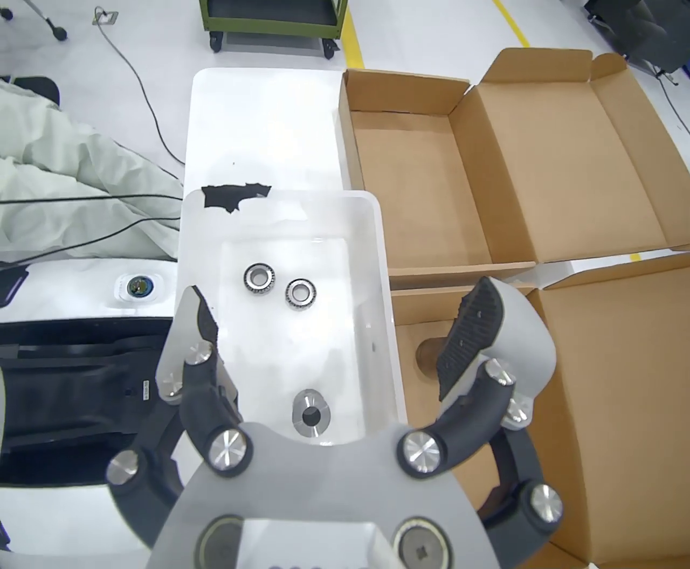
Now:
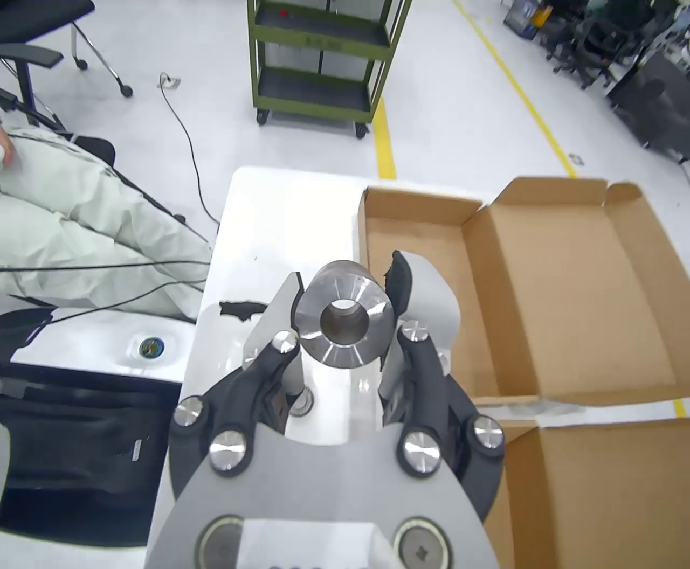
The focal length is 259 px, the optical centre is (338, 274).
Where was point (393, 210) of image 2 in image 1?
[375, 101]
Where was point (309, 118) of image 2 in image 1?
[268, 39]
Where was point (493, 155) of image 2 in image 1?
[473, 70]
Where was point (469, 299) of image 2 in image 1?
[461, 188]
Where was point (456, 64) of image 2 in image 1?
out of view
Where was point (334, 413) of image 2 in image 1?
[338, 303]
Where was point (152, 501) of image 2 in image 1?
hidden
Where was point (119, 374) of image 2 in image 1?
[111, 316]
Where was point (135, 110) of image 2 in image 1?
[72, 53]
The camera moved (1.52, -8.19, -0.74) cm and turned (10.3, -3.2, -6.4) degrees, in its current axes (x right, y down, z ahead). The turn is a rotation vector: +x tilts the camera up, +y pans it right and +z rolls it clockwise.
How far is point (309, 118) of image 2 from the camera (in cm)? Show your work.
Match in image 1: (268, 39)
Lens distortion: too large to triangulate
Depth by eye ~ 148.2 cm
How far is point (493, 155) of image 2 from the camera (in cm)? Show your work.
Match in image 1: (473, 70)
Lens distortion: too large to triangulate
Depth by eye ~ 158.0 cm
